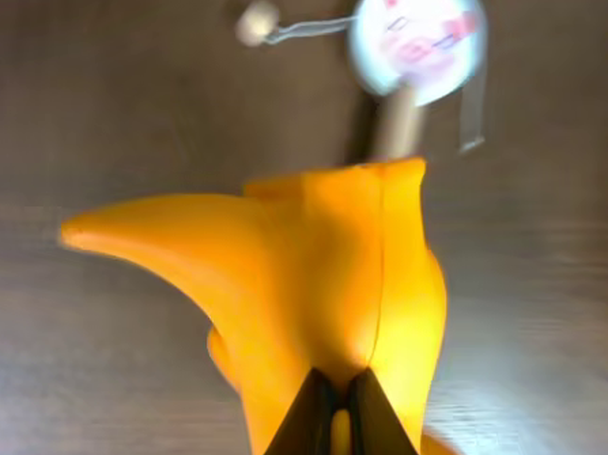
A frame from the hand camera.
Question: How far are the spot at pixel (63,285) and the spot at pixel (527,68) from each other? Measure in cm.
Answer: Looks like 22.1 cm.

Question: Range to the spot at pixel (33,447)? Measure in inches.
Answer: It's about 7.5 in away.

